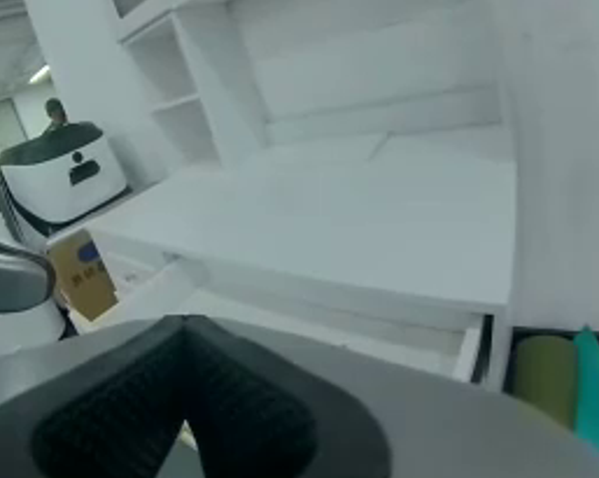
Compared to the spot at pixel x=464, y=124, how much farther from the lens is the spot at pixel x=259, y=134?
0.26 metres
Which is nearer to us in this shot, the spot at pixel x=341, y=31 or the spot at pixel x=306, y=199?
the spot at pixel x=306, y=199
What's the range from the camera to the spot at pixel x=110, y=301?
1.26 metres
